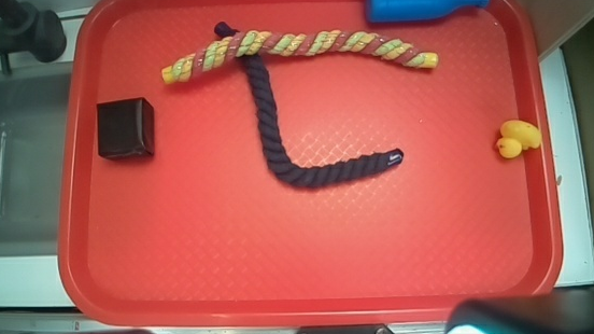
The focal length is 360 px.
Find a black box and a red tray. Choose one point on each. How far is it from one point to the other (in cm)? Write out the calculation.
Black box: pixel (125, 127), depth ≈ 27.9 cm
Red tray: pixel (310, 246), depth ≈ 29.2 cm
Offset across the image ≈ 17.6 cm
Depth offset = 29.2 − 27.9 = 1.3 cm
Distance = √(offset across the image² + depth offset²) = √(17.6² + 1.3²) = 17.6 cm
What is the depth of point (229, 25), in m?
0.312
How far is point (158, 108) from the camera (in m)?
0.301
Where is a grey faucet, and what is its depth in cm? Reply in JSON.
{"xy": [25, 25], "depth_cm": 27.7}
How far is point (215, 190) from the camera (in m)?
0.294
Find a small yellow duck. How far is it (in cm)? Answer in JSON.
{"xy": [518, 138], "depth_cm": 29.4}
